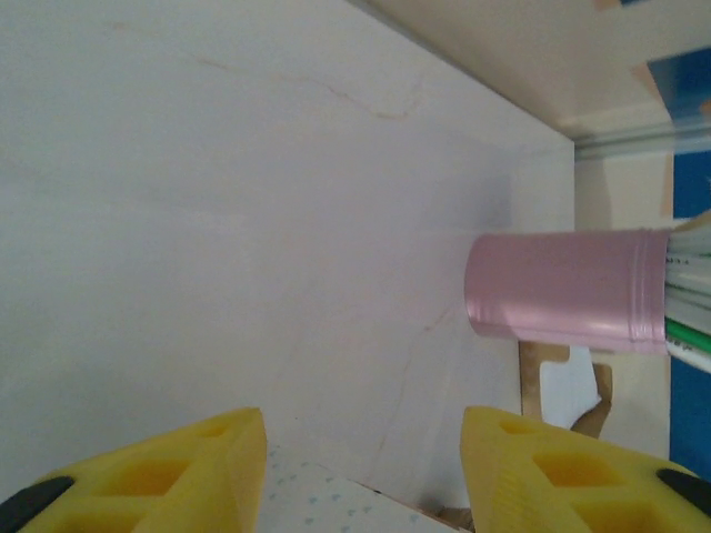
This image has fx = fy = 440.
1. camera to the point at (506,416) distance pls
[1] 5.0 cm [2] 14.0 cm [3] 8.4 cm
[3] 8.4 cm
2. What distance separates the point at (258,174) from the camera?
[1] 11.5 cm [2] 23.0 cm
[2] 23.0 cm
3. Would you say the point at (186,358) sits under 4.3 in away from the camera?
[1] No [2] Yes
[1] No
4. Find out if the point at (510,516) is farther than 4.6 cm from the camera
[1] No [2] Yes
[2] Yes
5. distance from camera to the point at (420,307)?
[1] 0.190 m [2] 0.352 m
[2] 0.352 m
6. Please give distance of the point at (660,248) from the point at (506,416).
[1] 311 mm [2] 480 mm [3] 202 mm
[1] 311 mm
